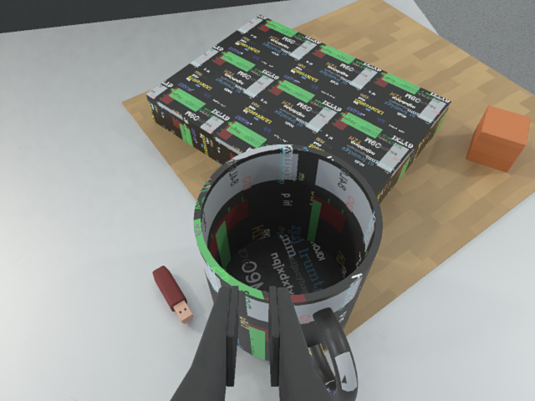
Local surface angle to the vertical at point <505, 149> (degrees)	0°
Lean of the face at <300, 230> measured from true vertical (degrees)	1°
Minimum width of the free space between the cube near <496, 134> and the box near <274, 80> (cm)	2.8cm
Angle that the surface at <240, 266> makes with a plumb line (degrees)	90°
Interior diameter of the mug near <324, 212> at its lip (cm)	8.7cm
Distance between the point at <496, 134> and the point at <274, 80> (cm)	18.3cm
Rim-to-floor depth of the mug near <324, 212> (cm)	9.2cm
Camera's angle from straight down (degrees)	36°
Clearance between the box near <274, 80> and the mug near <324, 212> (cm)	1.1cm
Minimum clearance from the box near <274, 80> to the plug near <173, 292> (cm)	9.6cm
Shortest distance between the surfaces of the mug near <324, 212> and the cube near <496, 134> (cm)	14.9cm
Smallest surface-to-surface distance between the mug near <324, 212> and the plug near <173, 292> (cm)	1.5cm
